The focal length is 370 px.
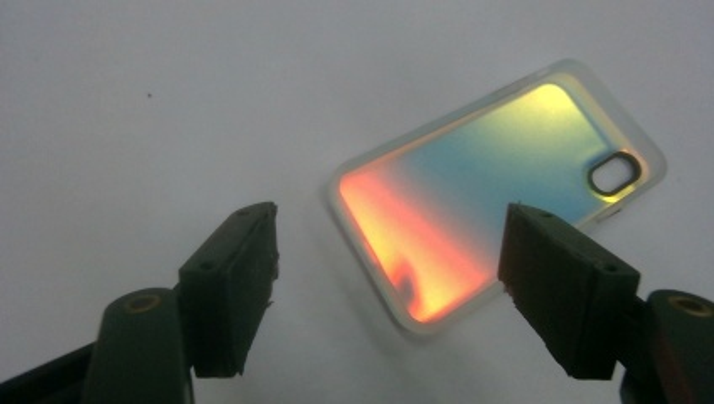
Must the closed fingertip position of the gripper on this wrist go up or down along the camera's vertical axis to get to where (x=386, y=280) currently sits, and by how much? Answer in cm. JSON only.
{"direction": "down", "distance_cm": 2.6}

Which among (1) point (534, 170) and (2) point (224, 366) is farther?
(1) point (534, 170)

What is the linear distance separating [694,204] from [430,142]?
0.477ft

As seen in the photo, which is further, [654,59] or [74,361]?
[654,59]

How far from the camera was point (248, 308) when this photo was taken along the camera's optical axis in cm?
7.7

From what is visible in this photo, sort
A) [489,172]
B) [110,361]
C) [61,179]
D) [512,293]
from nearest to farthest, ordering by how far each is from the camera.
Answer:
[110,361] → [512,293] → [61,179] → [489,172]

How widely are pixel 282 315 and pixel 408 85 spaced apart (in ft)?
0.402

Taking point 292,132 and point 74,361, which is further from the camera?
point 292,132

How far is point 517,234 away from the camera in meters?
0.092

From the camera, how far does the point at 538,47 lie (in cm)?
20.3

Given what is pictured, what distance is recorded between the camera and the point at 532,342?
15.6cm

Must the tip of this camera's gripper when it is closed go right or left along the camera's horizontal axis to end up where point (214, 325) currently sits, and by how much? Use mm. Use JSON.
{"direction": "left", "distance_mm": 35}

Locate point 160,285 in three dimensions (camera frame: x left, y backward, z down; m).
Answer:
(0.074, -0.139, 0.032)

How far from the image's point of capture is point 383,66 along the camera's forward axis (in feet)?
0.598

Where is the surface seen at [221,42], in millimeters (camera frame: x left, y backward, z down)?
(63, -171, -75)

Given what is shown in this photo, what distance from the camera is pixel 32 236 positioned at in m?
0.136

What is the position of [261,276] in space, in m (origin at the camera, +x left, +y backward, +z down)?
(0.022, -0.087, 0.018)

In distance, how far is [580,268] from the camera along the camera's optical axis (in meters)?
0.071

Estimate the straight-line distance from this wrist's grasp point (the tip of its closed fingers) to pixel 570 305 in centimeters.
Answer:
5.4

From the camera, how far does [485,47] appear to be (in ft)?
0.644

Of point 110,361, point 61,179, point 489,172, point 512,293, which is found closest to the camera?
point 110,361

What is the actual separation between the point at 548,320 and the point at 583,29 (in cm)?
20.5

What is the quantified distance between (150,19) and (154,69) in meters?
0.027

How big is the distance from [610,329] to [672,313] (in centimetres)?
1.1

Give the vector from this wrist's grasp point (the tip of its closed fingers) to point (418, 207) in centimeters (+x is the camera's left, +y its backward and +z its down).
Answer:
(-1.9, -5.2, -0.4)

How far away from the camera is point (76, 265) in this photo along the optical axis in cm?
13.6

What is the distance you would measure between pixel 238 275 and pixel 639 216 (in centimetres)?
19.9
